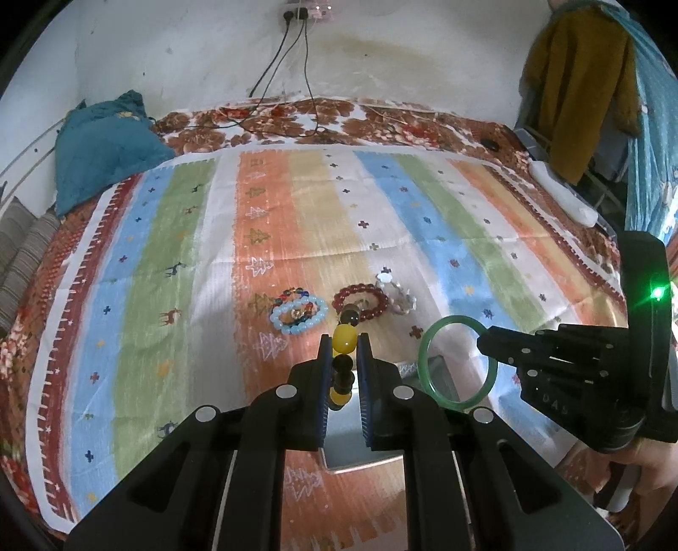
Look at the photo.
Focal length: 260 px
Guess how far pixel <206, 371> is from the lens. 10.2 inches
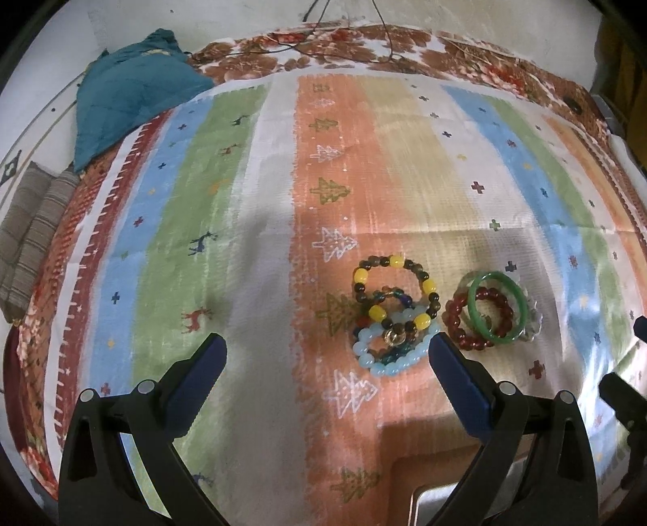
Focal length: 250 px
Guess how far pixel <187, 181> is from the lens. 11.4 inches
